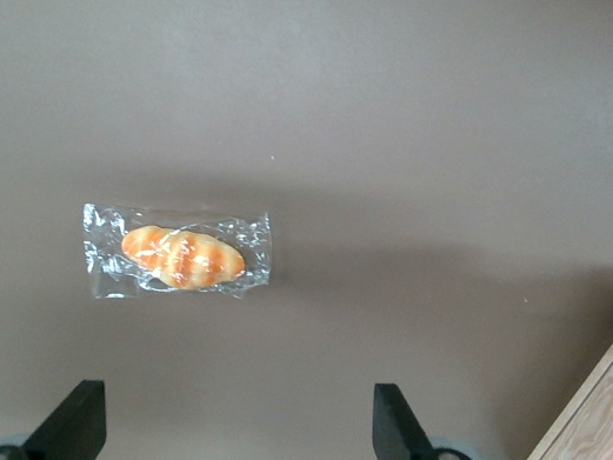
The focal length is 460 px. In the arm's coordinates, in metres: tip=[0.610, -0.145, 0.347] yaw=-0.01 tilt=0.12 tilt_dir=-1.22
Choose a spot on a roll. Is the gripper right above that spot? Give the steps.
Roll: at (181, 255)
Spot straight below the gripper: (242, 181)
Error right in the picture ≈ -0.066 m
Error up in the picture ≈ -0.071 m
Picture right, in the arm's axes = (cos(yaw), sin(yaw)) = (cos(-0.01), sin(-0.01)) = (1.000, -0.010)
Picture up, in the arm's axes = (-sin(yaw), cos(yaw)) = (0.010, 1.000)
Move = error right × picture right + error up × picture up = -0.066 × (1.000, -0.010) + (-0.071) × (0.010, 1.000) = (-0.067, -0.070) m
New position = tip + move = (0.610, -0.145) + (-0.067, -0.070) = (0.543, -0.215) m
Distance to move = √((-0.067)² + (-0.070)²) = 0.097 m
Lined up (within 0.02 m)? 0.097 ≥ 0.02, so no
